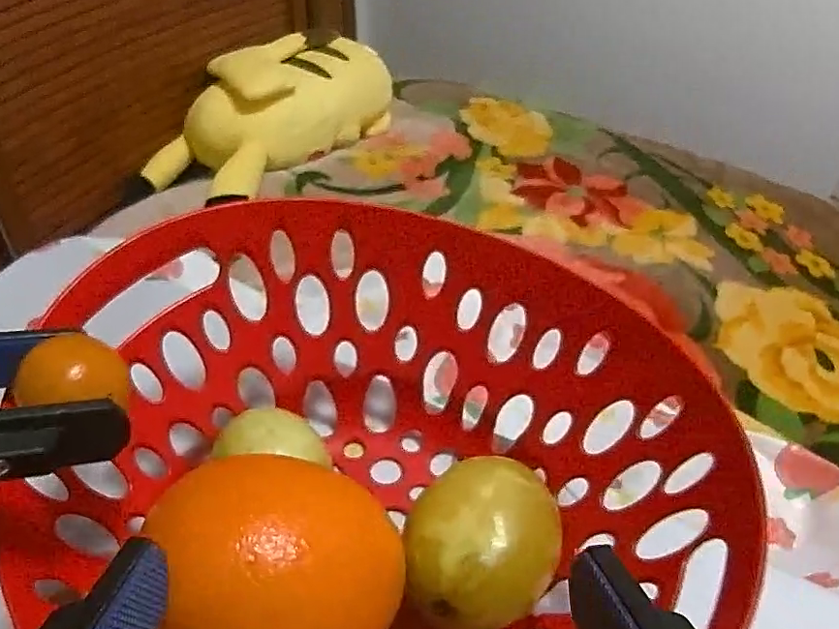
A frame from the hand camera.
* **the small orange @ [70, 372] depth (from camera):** 15 centimetres
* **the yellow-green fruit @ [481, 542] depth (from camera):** 18 centimetres
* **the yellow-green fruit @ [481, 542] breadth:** 6 centimetres
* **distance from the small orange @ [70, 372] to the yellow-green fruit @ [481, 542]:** 13 centimetres
